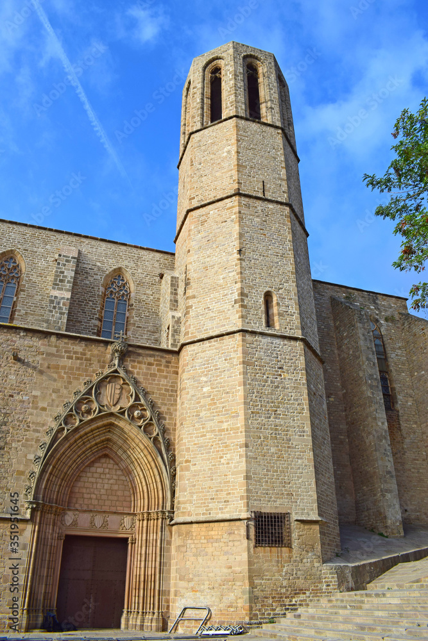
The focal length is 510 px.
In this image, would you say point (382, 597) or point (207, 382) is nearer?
point (382, 597)

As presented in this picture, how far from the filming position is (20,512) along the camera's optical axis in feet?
31.6

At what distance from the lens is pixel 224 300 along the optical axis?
11.6 m

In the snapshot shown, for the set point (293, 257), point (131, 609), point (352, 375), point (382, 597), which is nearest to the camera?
point (382, 597)

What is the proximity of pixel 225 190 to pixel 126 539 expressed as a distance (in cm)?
855

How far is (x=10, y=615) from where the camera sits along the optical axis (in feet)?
29.3

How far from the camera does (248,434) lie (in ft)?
32.9

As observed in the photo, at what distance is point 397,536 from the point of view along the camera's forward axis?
494 inches

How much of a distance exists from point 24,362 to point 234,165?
716 centimetres

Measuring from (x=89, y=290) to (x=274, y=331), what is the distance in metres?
6.10

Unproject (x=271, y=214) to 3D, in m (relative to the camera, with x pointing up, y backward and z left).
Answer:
(2.69, -12.95, -1.46)

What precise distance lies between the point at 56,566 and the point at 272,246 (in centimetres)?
836

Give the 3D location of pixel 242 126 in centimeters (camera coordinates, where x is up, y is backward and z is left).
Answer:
(535, -1410, -78)

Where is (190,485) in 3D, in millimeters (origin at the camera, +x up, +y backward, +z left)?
(-3265, -10102, 456)

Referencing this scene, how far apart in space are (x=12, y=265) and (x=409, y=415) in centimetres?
1282

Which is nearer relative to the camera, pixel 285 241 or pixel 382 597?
pixel 382 597

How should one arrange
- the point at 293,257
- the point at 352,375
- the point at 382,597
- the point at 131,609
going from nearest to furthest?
the point at 382,597 → the point at 131,609 → the point at 293,257 → the point at 352,375

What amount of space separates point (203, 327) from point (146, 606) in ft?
18.7

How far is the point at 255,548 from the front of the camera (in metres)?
9.16

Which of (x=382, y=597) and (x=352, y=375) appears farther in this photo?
(x=352, y=375)

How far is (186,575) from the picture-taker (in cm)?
945

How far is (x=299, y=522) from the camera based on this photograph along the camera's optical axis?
9.66 m

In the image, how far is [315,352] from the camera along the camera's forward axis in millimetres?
12211
